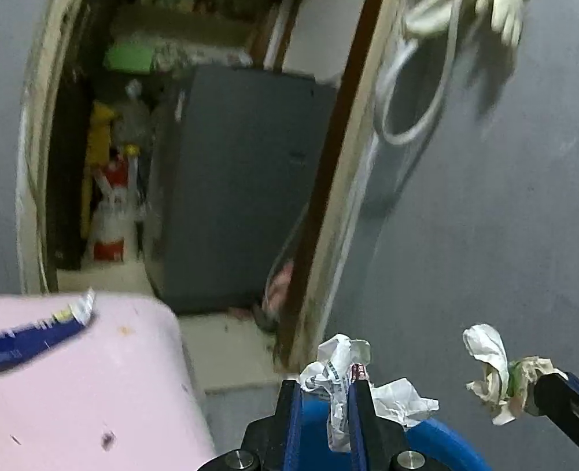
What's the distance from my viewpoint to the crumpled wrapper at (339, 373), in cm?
about 13.1 cm
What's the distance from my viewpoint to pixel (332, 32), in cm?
about 127.1 cm
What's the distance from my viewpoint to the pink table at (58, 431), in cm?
about 15.7 cm
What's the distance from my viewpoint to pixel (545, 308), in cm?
about 48.6 cm
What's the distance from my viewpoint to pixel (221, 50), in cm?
about 173.2 cm
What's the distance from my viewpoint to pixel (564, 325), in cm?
about 44.7 cm
